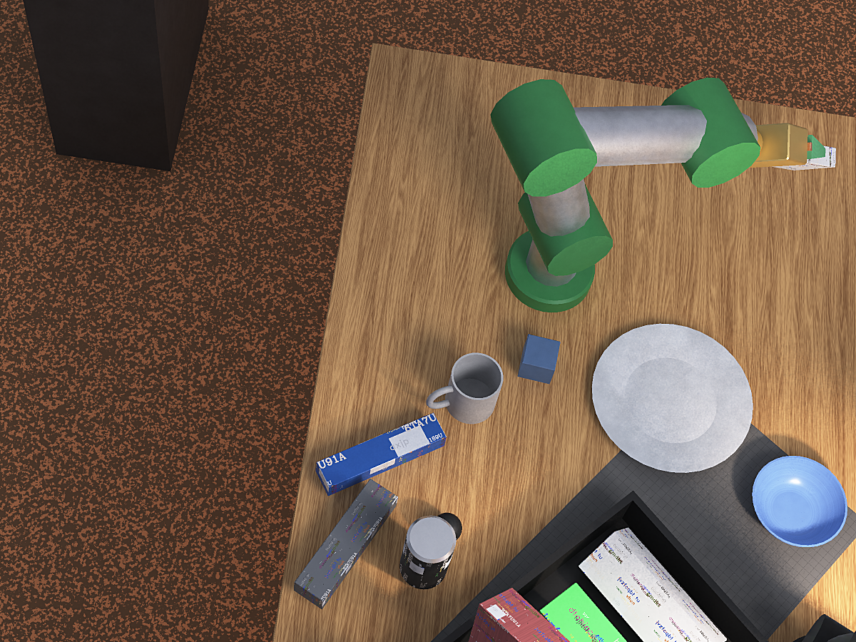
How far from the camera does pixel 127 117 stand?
3058mm

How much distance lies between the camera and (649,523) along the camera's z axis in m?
2.10

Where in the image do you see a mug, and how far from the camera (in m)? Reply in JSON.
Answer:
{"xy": [471, 389], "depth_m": 2.234}

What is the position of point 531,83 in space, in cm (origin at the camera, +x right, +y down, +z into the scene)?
(13.1, -30.2, 193.5)

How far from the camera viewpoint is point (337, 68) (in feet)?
11.12

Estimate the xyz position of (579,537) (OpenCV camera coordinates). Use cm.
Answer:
(20.6, 29.5, 206.8)

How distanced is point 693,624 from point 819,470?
1.122 feet

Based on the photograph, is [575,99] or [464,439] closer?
[464,439]

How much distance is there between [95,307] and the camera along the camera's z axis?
3.06 metres

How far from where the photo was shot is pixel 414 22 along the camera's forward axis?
136.53 inches

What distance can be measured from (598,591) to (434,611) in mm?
232

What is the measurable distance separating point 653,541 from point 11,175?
170.6cm

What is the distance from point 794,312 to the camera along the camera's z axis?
2352 mm

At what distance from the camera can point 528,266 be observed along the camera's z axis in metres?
2.29

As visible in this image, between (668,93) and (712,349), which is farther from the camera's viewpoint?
(668,93)

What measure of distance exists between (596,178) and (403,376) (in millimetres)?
478

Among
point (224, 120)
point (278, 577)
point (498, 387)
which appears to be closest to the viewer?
point (498, 387)

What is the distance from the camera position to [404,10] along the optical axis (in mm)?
3481
